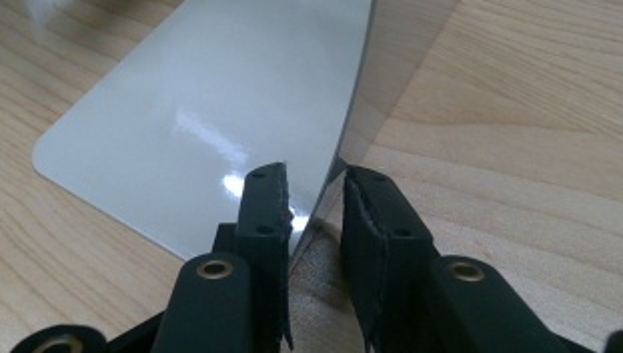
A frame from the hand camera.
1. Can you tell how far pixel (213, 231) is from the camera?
0.112 metres
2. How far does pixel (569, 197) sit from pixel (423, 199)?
0.040 metres
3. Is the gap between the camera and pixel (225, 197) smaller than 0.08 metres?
No
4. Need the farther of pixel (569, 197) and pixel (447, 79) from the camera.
Pixel (447, 79)
